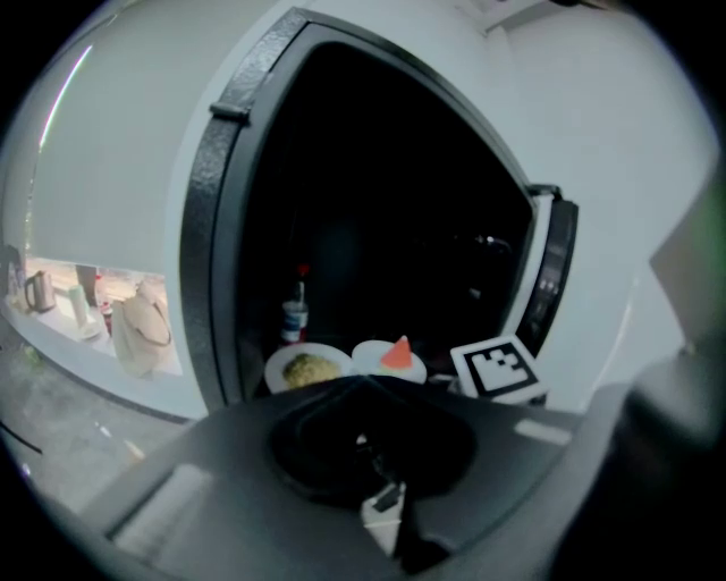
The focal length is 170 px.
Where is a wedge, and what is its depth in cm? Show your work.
Location: (398, 353)
Opposite edges: (388, 368), (410, 346)
Span in pixels = √((410 - 388)² + (368 - 346)²) = 31 px
Real span ≈ 5.7 cm
Depth = focal length · real span / span in pixels = 170 · 5.7 / 31 = 31.3 cm
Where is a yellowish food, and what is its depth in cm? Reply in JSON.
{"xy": [303, 368], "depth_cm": 24.7}
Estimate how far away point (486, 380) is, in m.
0.102
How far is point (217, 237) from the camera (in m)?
0.065
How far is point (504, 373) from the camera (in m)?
0.099
